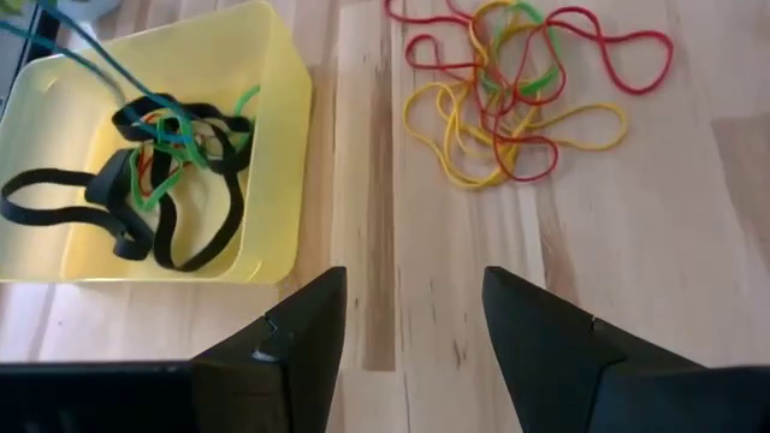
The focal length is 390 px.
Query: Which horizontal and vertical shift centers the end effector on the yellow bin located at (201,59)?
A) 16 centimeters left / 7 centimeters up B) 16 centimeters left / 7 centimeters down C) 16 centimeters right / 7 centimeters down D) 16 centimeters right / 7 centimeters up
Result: A
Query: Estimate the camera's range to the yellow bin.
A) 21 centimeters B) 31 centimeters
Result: B
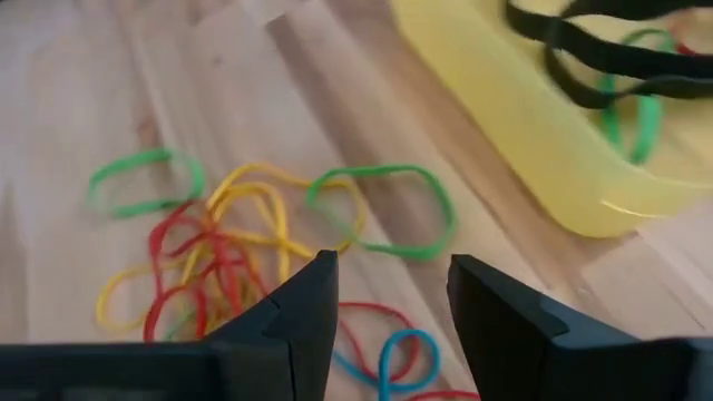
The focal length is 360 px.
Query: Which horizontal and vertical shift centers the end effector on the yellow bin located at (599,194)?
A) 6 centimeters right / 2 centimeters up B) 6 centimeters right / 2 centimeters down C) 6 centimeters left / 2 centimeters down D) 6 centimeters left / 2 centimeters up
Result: A
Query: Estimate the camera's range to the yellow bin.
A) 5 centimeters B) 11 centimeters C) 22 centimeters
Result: B
